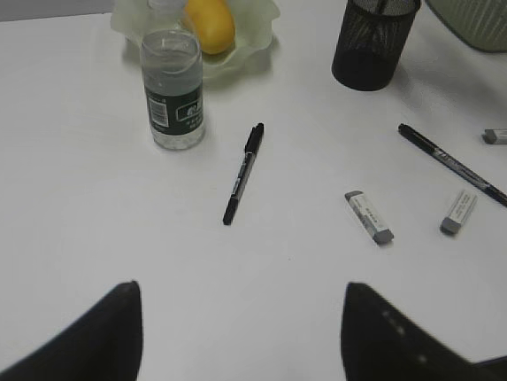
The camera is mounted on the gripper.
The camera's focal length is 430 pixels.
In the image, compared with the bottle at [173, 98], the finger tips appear lower.
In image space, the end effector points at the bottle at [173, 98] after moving up.
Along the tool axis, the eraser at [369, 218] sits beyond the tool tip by 28.3 centimetres.
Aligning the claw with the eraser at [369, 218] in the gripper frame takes 12.8 centimetres to the right and 9.5 centimetres down.
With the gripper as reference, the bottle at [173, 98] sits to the left.
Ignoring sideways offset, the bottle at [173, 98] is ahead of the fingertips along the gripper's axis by 32.4 centimetres.
